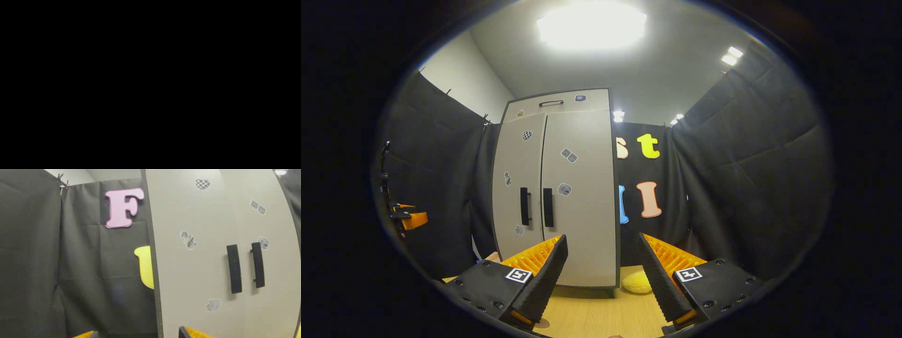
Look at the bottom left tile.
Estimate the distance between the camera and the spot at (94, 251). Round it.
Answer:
Roughly 115 cm.
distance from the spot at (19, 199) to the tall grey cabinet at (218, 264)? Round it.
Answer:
Roughly 113 cm.
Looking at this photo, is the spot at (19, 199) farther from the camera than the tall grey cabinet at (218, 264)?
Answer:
Yes.
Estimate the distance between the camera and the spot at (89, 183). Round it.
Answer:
Roughly 128 cm.
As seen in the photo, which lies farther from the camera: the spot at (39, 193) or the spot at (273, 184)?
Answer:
The spot at (39, 193).
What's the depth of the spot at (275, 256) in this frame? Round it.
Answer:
Roughly 46 cm.
